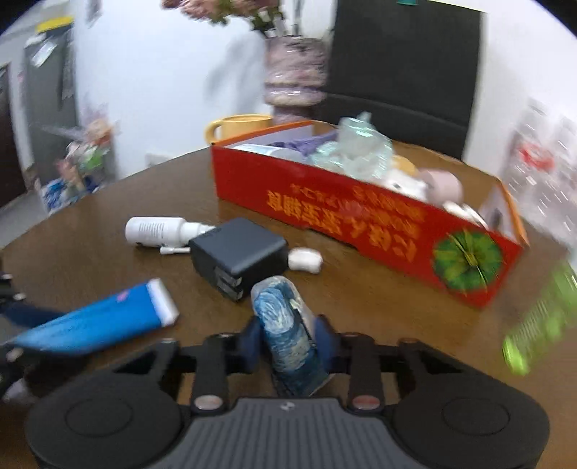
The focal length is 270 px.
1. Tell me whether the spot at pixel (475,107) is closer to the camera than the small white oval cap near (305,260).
no
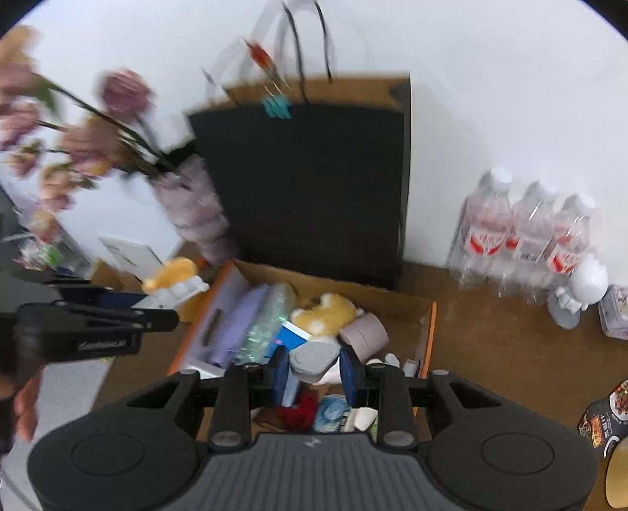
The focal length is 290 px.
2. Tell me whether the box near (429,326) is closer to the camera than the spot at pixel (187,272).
yes
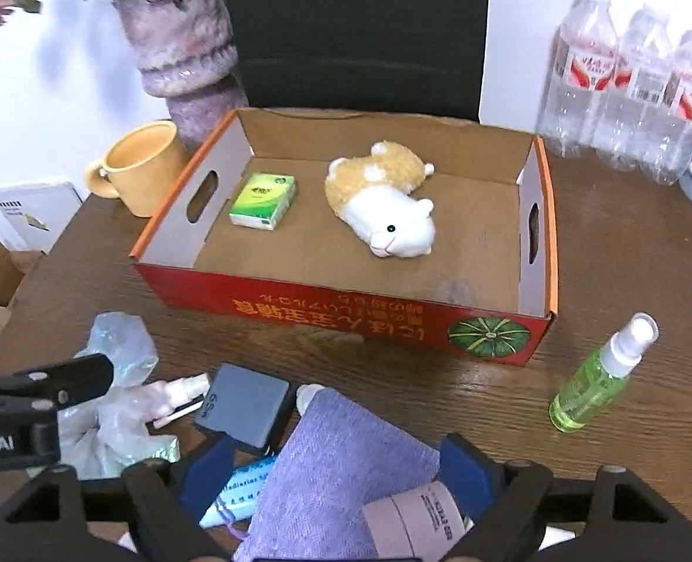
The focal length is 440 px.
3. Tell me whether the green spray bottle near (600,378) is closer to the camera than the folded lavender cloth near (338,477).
yes
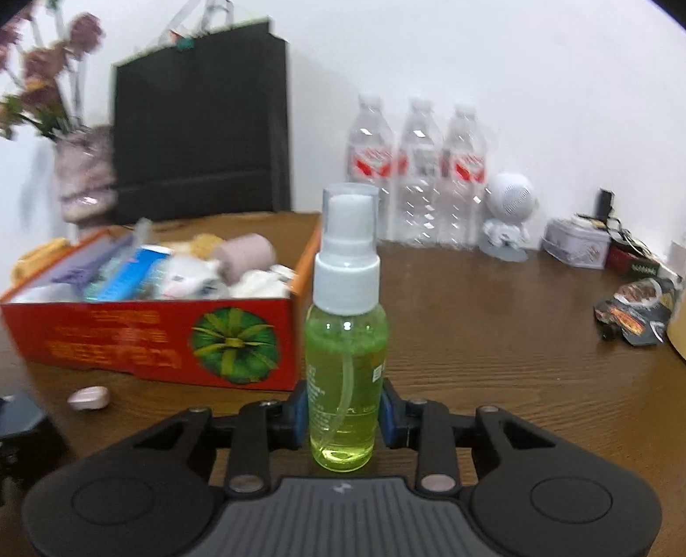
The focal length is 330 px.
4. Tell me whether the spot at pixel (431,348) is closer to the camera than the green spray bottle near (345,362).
no
